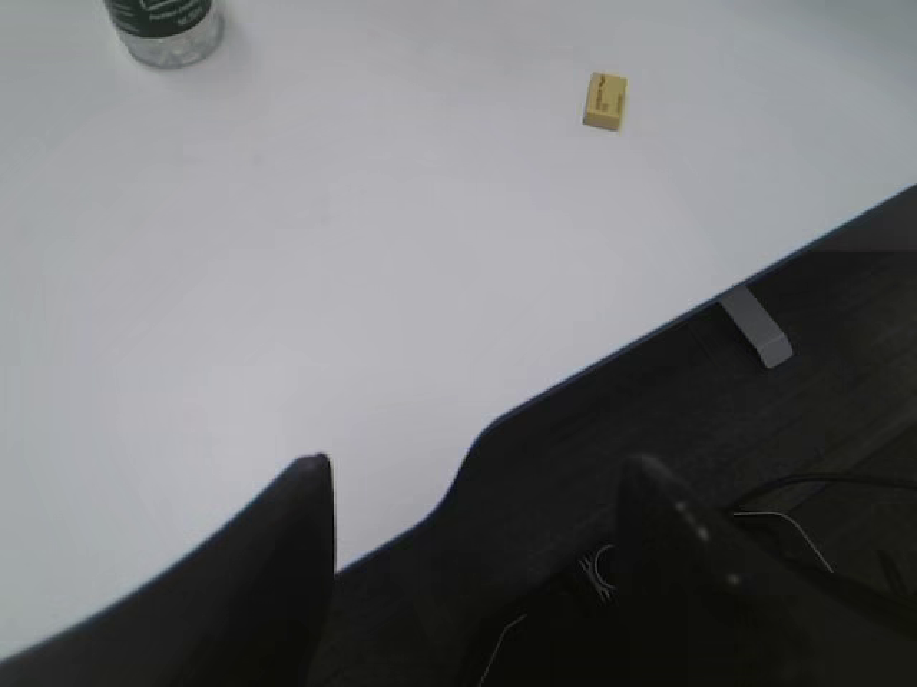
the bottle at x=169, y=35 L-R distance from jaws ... left: 16.5 cm
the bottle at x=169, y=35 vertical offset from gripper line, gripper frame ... up: 8.0 cm
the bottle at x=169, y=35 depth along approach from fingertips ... 32.5 cm
